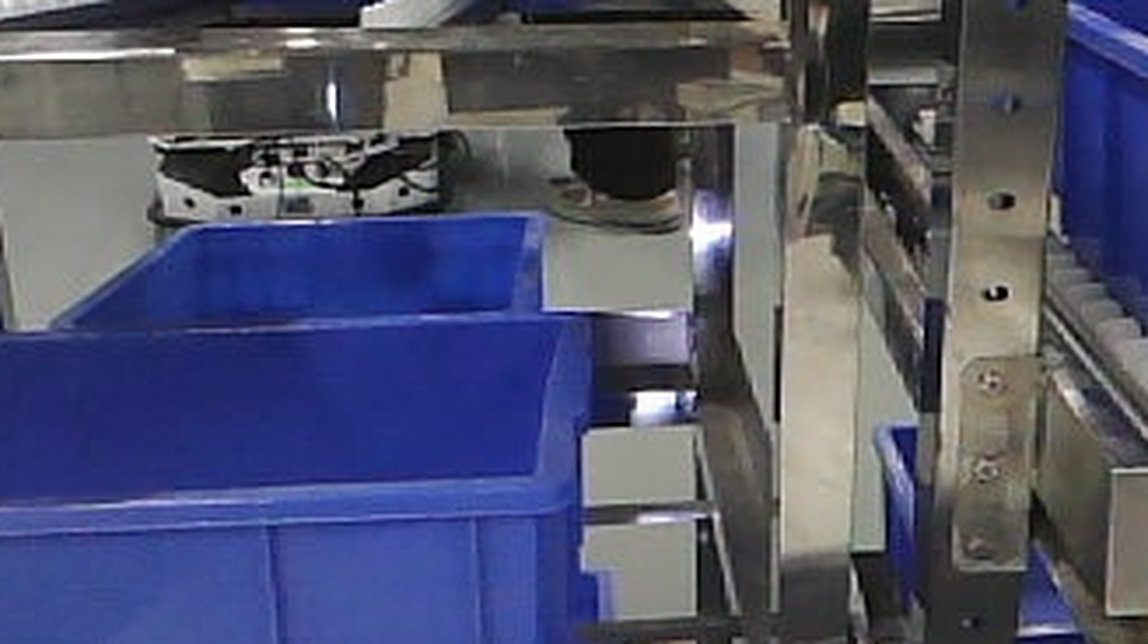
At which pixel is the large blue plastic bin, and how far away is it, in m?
(148, 565), 0.850 m
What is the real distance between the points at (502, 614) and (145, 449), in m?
0.42
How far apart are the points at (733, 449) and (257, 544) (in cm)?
66.1
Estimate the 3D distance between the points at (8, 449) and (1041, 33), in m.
0.77
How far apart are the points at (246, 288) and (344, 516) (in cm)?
80.0
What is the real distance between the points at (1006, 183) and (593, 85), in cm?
20.5
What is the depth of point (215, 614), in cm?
85.7
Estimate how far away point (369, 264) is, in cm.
157.3
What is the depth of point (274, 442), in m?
1.17
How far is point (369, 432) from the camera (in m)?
1.17
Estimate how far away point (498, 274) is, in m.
1.59
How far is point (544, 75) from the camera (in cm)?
75.7
